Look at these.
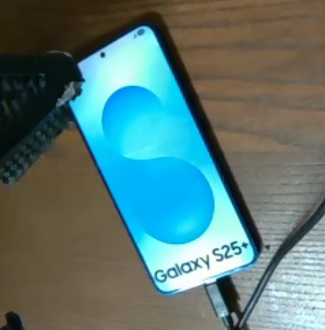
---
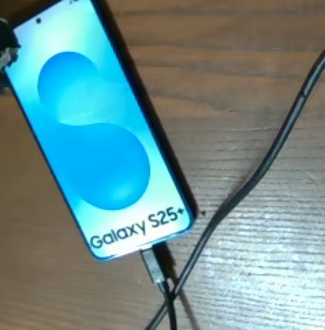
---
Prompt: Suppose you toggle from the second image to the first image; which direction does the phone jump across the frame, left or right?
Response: right

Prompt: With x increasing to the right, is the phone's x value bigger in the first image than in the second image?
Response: yes

